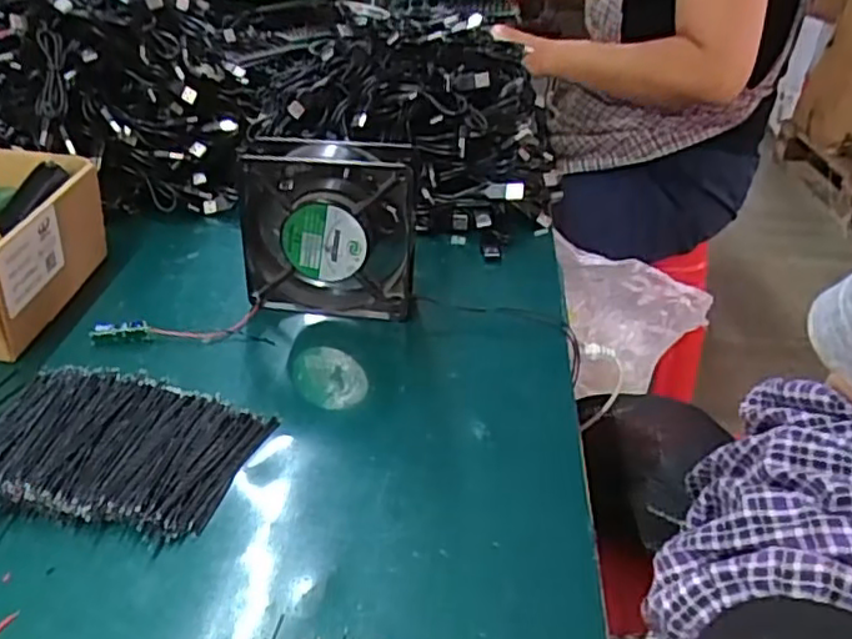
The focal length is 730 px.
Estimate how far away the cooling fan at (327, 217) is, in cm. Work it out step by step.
Edges: (327, 140), (327, 315)
Actual span ≈ 12.7 cm
Span in pixels = 315 − 140 = 175 px
Depth = focal length × actual span ÷ span in pixels = 730 × 12.7 ÷ 175 = 53.0 cm
